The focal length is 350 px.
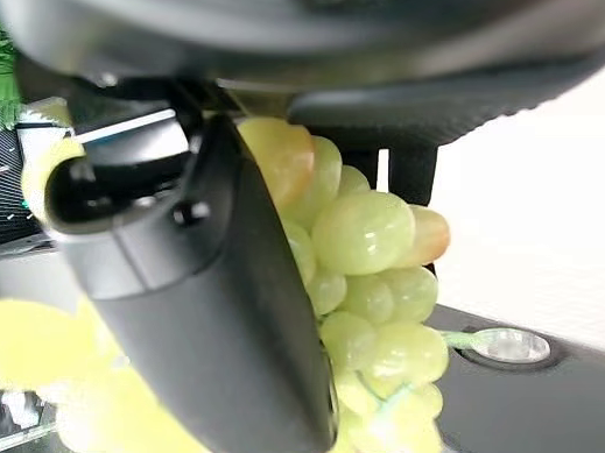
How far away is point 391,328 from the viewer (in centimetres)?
10.6

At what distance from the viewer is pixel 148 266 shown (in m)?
0.050

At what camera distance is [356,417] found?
0.098 metres

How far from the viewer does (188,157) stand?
0.178 ft

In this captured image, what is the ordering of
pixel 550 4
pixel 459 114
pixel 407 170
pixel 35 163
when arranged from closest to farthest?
pixel 550 4 < pixel 459 114 < pixel 35 163 < pixel 407 170

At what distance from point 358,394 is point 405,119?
0.246 feet

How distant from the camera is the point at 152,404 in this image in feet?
0.287

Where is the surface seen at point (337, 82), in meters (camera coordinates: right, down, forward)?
(0.005, -0.021, 0.052)

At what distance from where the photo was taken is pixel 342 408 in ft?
0.321

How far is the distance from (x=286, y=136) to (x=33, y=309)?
77 millimetres

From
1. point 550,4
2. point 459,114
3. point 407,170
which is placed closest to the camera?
point 550,4

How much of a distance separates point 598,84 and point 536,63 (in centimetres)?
73.2

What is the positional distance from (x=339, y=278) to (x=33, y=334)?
8.0 centimetres

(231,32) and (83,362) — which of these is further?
(83,362)

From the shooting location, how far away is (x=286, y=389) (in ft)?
0.219

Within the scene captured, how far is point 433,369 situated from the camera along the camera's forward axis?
0.346ft

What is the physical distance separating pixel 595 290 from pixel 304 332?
2.532 ft

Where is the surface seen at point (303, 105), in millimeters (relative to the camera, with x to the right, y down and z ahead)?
(0, -20, 60)

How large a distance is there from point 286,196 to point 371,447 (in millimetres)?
78

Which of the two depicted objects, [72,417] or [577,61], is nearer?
[577,61]

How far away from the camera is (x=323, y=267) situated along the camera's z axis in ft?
0.316

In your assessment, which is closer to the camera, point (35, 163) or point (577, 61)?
point (577, 61)

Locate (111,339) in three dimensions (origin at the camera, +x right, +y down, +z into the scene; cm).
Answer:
(-4.9, 2.9, 8.9)
